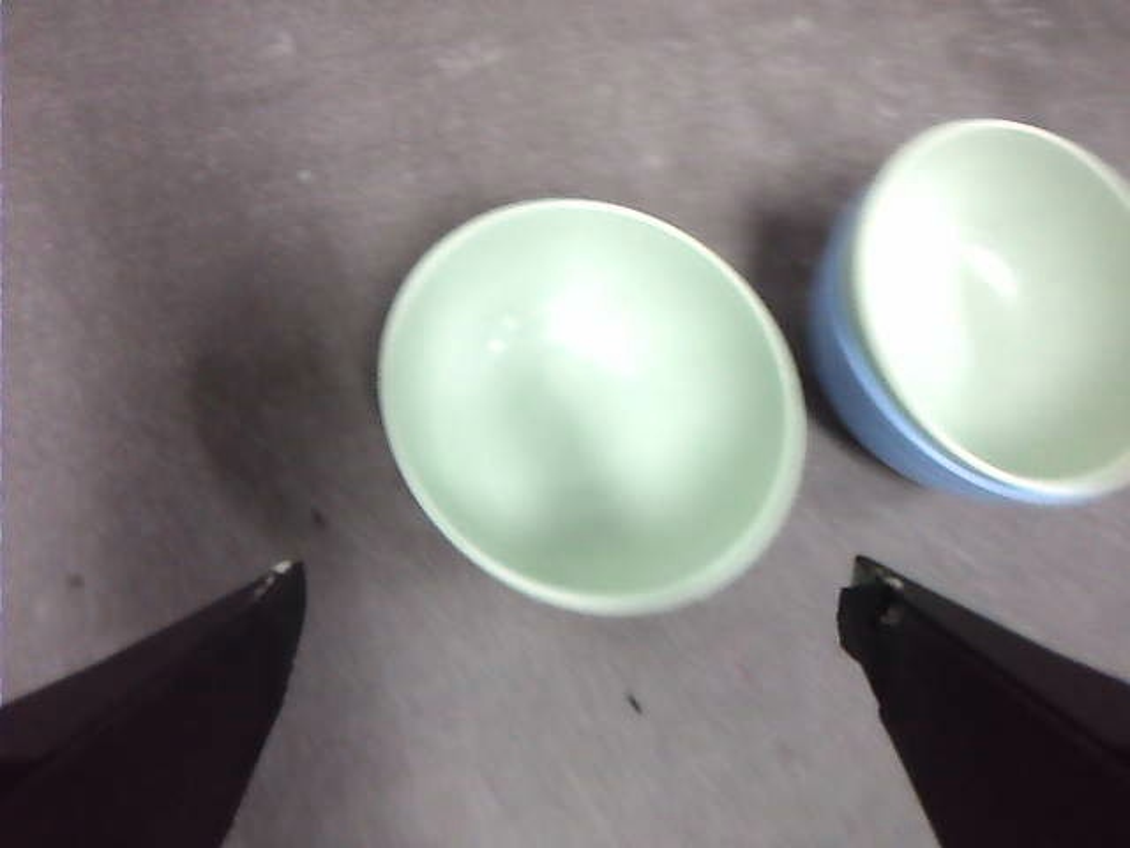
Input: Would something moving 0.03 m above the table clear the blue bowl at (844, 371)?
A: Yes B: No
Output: B
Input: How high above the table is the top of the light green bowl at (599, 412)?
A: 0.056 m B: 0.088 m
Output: A
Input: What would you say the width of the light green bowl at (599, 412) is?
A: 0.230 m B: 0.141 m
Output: B
